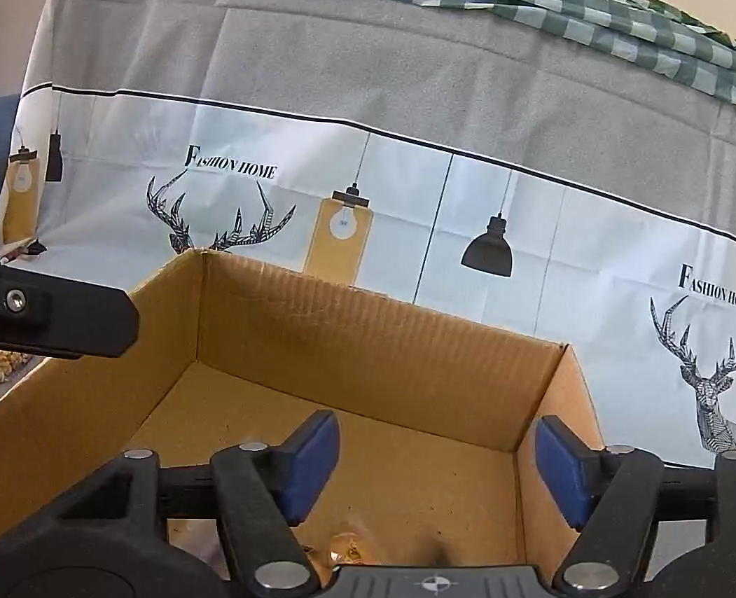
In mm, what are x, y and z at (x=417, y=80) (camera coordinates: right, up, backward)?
(51, 248, -559)

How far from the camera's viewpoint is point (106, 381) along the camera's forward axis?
282mm

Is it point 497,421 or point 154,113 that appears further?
point 154,113

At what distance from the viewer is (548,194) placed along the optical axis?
56.2cm

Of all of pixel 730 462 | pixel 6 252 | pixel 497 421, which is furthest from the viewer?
pixel 6 252

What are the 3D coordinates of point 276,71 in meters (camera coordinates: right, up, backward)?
(-0.113, 0.266, -0.574)

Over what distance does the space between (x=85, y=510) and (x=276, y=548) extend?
0.04m

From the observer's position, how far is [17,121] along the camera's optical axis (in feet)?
1.69

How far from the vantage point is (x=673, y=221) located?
0.55 metres

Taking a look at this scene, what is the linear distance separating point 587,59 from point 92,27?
637 mm

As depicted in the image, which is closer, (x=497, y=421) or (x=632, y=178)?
(x=497, y=421)

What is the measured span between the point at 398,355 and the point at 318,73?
37.3 centimetres

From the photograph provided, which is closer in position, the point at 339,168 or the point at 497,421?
the point at 497,421

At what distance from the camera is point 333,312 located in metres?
0.36

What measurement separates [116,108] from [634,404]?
714 mm

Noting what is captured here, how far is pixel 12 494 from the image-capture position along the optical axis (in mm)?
199

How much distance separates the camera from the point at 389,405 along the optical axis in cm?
38.7

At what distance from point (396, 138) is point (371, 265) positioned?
5.72 inches

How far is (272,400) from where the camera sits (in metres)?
0.39

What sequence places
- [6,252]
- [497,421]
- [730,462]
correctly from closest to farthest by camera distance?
1. [730,462]
2. [497,421]
3. [6,252]

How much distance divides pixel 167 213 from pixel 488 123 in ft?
1.26

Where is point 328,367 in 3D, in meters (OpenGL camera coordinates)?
(-0.030, -0.050, -0.383)

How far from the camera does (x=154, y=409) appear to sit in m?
0.35
